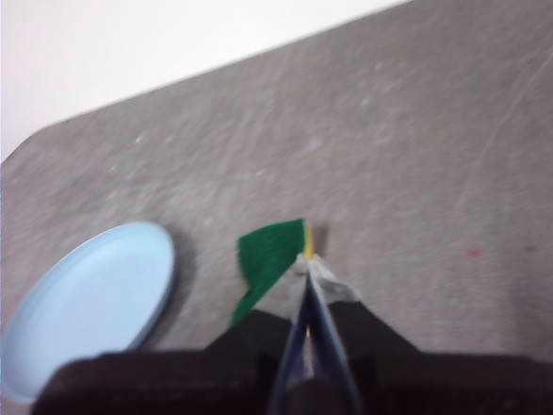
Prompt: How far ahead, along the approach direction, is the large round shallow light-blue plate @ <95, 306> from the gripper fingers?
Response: 25.7 centimeters

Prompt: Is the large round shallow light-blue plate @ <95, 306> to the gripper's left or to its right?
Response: Left

